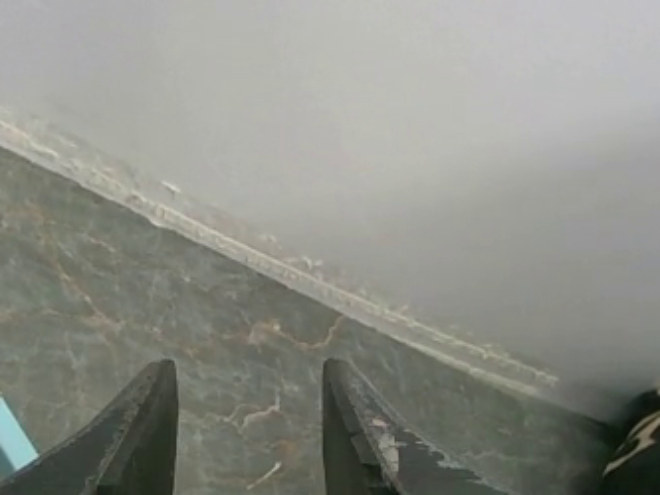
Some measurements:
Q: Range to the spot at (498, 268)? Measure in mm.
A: Somewhere near 593 mm.
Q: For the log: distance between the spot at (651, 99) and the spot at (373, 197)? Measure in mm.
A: 178 mm
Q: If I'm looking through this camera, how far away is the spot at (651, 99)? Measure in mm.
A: Around 487 mm.
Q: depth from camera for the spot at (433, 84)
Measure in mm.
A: About 467 mm from the camera.
